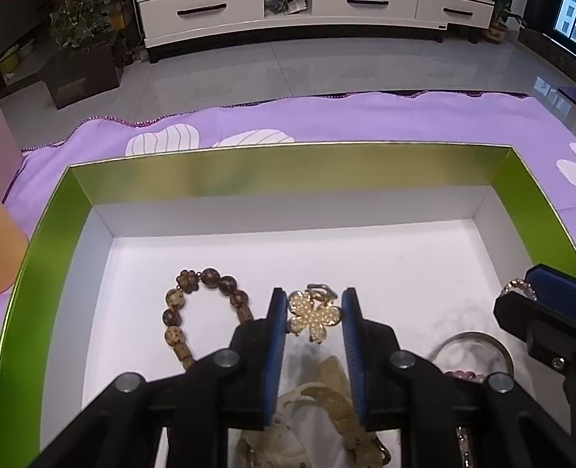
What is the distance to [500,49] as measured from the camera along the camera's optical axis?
1.676 m

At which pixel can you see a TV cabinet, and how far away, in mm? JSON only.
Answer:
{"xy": [312, 5], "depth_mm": 1317}

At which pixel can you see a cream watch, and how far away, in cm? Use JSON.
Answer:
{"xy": [312, 440], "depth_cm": 14.1}

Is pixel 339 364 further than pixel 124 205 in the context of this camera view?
No

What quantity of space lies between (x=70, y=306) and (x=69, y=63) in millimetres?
1515

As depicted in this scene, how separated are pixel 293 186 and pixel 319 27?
1641 millimetres

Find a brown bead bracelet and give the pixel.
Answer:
(185, 308)

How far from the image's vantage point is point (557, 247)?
5.09 inches

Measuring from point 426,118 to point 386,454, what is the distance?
30.6 centimetres

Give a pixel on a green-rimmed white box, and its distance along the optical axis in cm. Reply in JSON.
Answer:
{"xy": [47, 260], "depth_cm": 14.0}

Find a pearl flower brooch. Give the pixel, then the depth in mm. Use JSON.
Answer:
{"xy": [312, 315], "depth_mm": 123}

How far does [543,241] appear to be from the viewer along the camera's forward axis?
140mm

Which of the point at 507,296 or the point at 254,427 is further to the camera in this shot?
the point at 507,296

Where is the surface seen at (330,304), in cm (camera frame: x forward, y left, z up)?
(12.6, -1.6, -2.8)

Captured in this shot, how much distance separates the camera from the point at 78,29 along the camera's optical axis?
115.0 cm

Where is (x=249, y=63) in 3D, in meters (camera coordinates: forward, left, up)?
(1.335, 0.189, 0.769)

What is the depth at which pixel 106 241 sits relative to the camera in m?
0.206

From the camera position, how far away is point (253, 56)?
4.517ft

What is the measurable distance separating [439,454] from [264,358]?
52 millimetres

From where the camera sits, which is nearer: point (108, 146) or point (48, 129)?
point (108, 146)

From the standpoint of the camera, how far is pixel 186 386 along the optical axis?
71 millimetres

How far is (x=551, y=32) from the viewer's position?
5.479 feet
